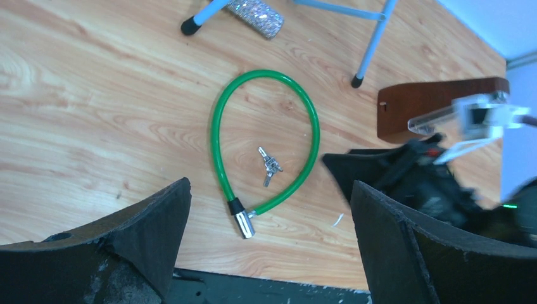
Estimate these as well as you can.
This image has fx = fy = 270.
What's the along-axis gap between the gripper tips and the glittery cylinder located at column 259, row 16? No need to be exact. ~34 centimetres
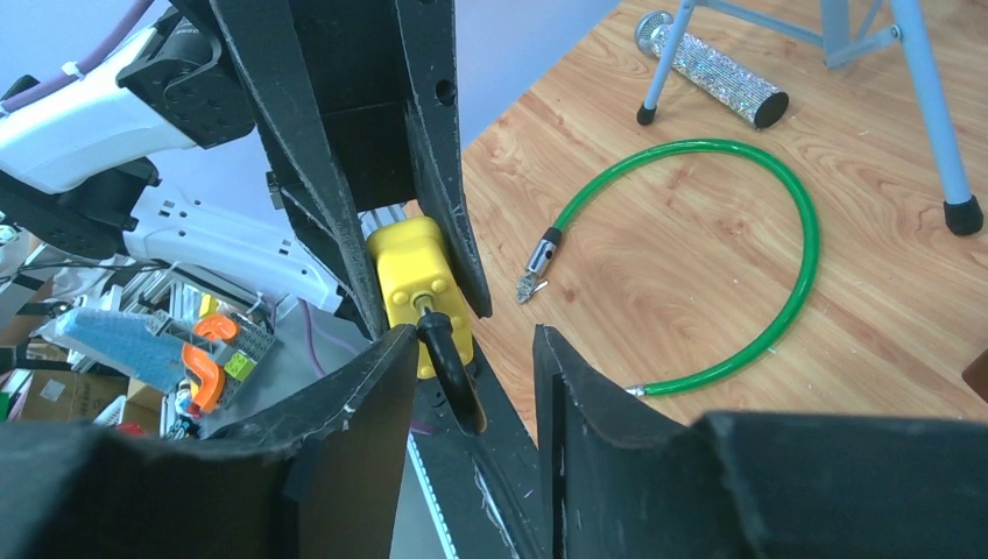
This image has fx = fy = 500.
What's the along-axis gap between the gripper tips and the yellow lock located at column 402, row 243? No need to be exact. ~4 centimetres
